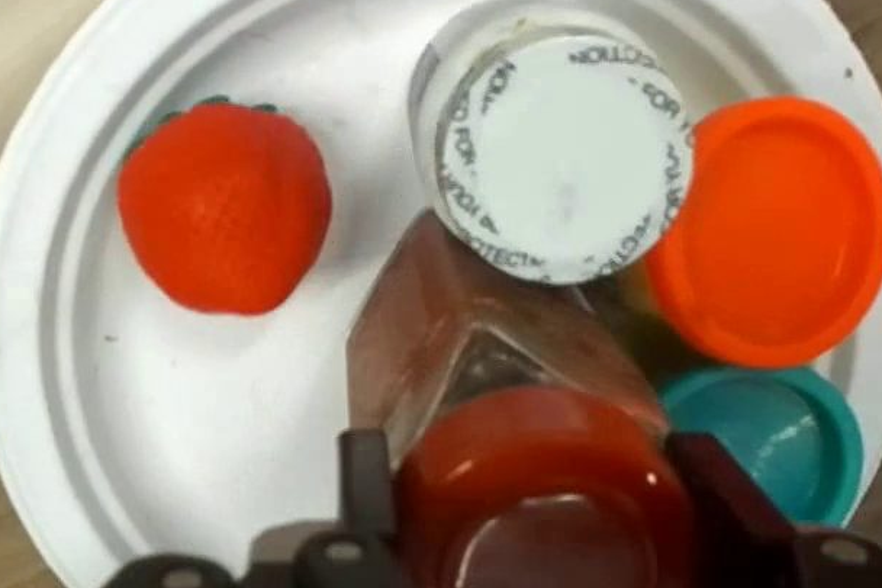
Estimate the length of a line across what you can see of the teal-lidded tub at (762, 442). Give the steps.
Actual size ≈ 4.2 cm
Edges: (706, 369), (859, 489)
Size in the image = √((859 − 706)² + (489 − 369)²) = 194 px
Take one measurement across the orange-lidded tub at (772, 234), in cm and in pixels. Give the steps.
Actual size ≈ 5.0 cm
Edges: (730, 362), (827, 105)
Size in the image = √((827 − 730)² + (362 − 105)²) = 275 px
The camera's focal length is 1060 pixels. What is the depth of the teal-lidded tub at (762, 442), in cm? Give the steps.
Distance from the camera = focal length × actual size ÷ size in the image = 1060 × 4.2 ÷ 194 = 22.9 cm
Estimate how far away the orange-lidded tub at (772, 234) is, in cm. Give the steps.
Distance from the camera = focal length × actual size ÷ size in the image = 1060 × 5.0 ÷ 275 = 19.3 cm
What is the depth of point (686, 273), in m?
0.199
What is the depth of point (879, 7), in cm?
24.2
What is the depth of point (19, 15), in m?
0.241
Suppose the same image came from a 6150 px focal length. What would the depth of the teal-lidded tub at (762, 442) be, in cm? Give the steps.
Distance from the camera = focal length × actual size ÷ size in the image = 6150 × 4.2 ÷ 194 = 133.1 cm
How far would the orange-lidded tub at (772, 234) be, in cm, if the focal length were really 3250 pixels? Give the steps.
Distance from the camera = focal length × actual size ÷ size in the image = 3250 × 5.0 ÷ 275 = 59.1 cm
